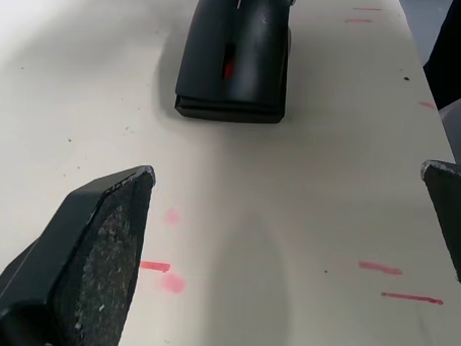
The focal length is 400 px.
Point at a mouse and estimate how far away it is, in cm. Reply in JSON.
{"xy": [232, 80], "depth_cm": 19.6}
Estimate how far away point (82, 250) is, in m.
0.062
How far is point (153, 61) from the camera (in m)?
0.252
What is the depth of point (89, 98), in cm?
22.6
